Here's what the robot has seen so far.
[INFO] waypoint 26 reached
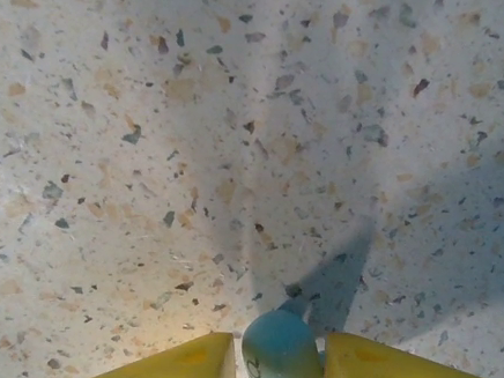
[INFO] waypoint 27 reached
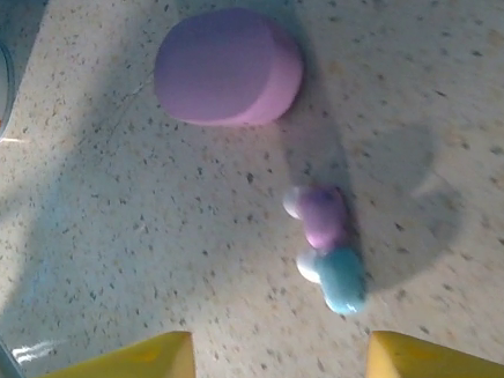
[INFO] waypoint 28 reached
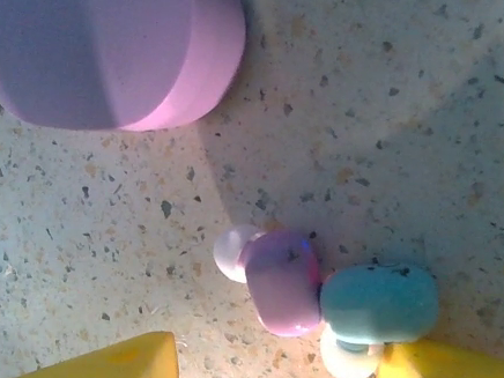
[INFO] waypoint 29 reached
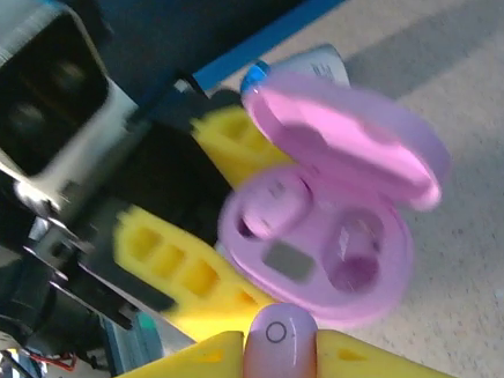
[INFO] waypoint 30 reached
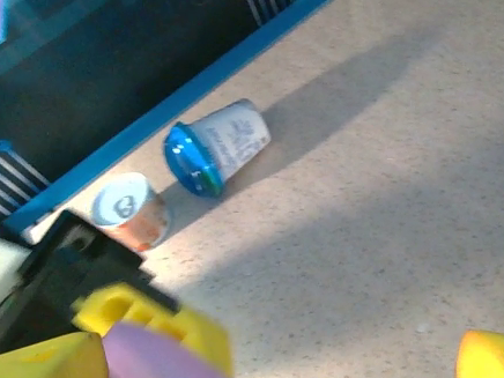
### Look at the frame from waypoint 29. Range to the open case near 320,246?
0.125 m

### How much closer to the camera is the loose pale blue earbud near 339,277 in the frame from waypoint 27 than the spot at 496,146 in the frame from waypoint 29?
0.289 m

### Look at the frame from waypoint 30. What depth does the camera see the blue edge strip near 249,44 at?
0.745 m

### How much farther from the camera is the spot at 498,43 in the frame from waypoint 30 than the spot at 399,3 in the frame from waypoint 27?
0.397 m

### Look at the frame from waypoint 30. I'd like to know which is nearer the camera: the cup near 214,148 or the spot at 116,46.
the cup near 214,148

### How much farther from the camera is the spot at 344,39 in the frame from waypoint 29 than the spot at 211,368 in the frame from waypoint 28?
0.502 m

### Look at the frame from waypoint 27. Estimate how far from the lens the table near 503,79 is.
0.127 m

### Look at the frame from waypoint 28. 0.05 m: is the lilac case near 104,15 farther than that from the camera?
yes

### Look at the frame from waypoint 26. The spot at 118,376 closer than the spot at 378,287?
yes

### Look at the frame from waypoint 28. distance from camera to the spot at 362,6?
0.085 m

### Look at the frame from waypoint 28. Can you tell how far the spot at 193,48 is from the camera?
0.078 m

